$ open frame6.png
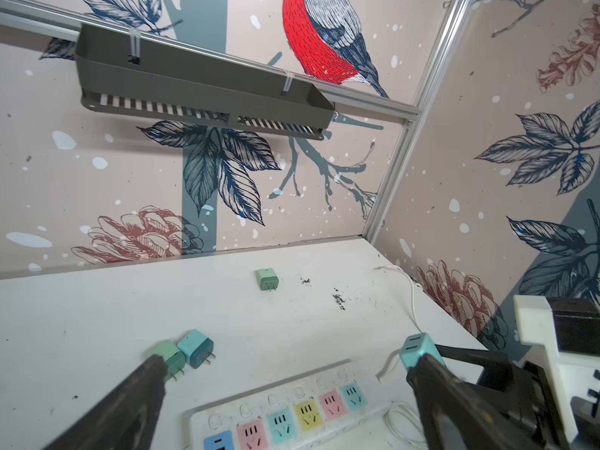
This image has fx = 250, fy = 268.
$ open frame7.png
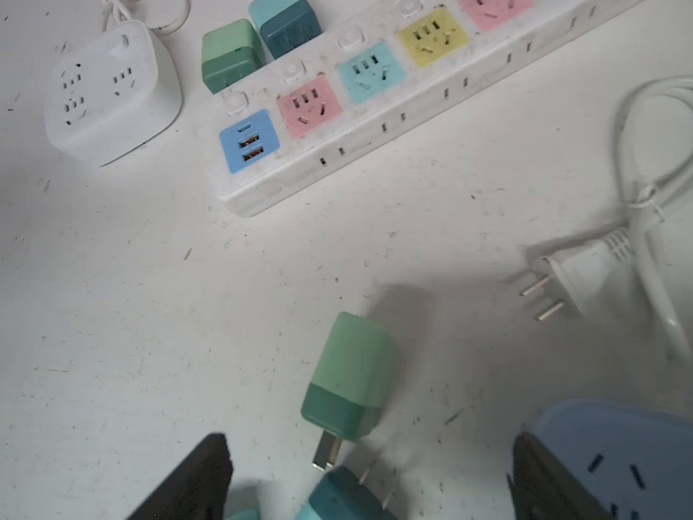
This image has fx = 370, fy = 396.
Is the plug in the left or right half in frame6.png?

Right

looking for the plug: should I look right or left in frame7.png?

Right

